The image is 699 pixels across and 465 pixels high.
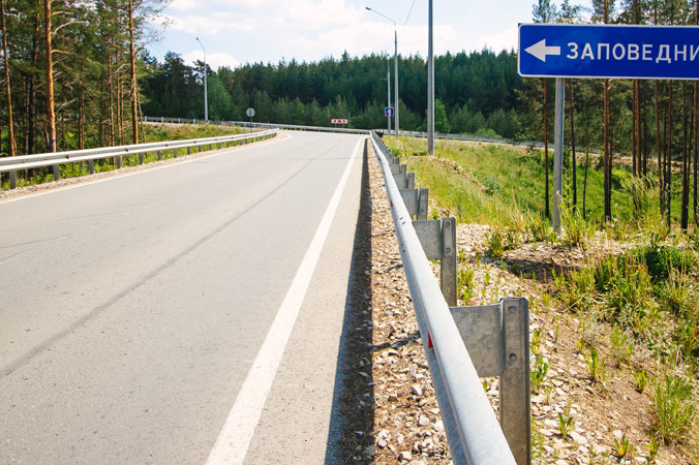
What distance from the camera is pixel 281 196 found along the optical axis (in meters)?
12.4

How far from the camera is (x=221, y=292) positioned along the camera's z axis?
5812 millimetres

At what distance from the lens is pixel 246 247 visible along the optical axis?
7702 mm

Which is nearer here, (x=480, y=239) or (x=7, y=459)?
(x=7, y=459)

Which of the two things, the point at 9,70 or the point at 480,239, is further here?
the point at 9,70

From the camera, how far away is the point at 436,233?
4.53 m

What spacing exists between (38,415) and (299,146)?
30.9 m

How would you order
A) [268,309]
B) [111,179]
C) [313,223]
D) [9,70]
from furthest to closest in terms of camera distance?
[9,70], [111,179], [313,223], [268,309]

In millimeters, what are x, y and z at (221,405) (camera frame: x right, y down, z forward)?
(-710, 1003, 3634)

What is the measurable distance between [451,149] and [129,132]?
36.8 meters

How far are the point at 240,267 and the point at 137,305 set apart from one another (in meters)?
1.41

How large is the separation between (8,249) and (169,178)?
8275 mm

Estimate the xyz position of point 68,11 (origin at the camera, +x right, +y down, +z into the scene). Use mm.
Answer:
(-12858, -10536, 27865)

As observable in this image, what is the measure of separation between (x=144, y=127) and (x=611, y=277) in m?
63.4

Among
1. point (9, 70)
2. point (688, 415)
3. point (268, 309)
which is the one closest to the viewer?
point (688, 415)

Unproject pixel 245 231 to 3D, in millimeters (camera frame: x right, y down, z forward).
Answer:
(-1449, -55, 8674)

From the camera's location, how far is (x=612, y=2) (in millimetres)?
26202

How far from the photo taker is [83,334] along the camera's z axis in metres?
4.89

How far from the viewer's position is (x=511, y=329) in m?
2.33

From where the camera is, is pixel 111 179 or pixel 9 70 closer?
pixel 111 179

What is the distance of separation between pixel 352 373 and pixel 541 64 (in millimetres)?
5447

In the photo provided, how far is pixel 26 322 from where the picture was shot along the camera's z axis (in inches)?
204

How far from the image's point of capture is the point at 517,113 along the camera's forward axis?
6746 centimetres
